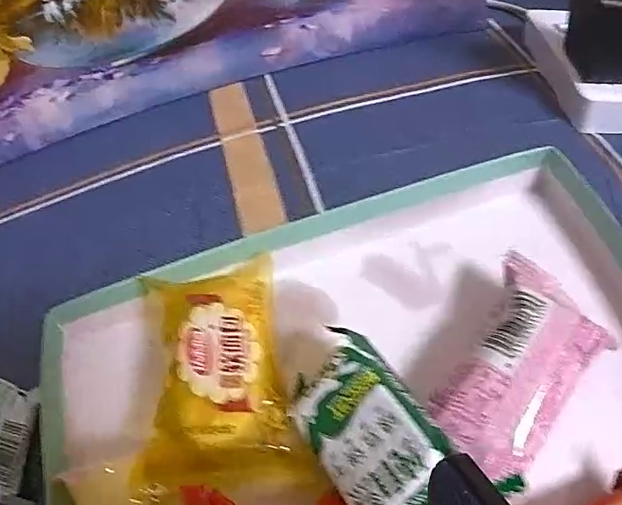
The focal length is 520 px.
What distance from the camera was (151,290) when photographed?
0.25m

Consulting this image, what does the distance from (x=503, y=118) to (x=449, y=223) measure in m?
0.10

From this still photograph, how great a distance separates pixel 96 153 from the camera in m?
0.36

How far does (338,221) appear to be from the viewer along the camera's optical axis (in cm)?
26.0

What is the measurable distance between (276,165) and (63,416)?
194mm

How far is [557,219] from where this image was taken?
27.2 centimetres

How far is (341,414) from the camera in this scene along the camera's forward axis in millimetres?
188

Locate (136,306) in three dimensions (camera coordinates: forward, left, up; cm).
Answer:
(25.6, 8.9, -2.8)

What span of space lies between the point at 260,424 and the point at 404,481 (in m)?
0.06

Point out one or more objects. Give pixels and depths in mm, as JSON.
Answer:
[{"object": "black charger", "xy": [597, 52], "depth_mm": 280}, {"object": "mint-rimmed white tray", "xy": [577, 249], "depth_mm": 259}]

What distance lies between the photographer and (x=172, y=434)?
193 mm

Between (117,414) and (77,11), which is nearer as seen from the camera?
(117,414)

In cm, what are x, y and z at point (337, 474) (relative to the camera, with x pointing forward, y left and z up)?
(18.0, -1.2, -8.2)

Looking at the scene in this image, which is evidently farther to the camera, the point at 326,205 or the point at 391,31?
the point at 391,31

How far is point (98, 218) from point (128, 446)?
0.16 m

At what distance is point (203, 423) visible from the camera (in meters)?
0.19

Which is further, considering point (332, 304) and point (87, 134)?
point (87, 134)

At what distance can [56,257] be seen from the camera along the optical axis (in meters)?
0.30
